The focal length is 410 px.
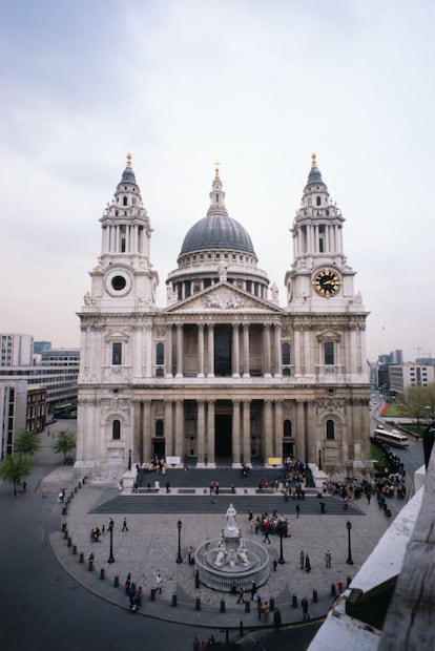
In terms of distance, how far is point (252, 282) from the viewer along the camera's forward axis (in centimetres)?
6669

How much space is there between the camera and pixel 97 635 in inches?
737

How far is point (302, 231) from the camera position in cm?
5334

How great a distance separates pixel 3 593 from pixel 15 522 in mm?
11634

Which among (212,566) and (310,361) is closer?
(212,566)

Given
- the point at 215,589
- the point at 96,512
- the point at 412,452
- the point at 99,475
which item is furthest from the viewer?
the point at 412,452

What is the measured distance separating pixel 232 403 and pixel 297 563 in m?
23.1

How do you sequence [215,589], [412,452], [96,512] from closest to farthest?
[215,589] < [96,512] < [412,452]

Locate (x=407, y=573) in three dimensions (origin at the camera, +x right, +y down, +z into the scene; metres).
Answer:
(1.18, 1.55, 2.58)

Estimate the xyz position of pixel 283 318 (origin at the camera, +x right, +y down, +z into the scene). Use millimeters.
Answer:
(7931, -825, 50000)

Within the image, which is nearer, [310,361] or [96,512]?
[96,512]

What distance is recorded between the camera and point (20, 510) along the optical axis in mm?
35750

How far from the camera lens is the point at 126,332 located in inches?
1950

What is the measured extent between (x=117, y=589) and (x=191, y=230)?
59.1 m

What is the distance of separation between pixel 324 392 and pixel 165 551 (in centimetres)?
2708

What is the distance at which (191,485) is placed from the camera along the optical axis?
1620 inches

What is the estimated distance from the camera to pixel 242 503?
37375 millimetres

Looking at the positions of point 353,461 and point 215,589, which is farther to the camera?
point 353,461

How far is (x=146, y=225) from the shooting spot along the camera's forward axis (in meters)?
53.2

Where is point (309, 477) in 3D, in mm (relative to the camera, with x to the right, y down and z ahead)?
(9451, 15608, 42562)

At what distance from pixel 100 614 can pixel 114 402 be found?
29.1 meters

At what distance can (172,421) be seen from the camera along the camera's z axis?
155 ft

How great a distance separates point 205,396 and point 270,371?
831cm
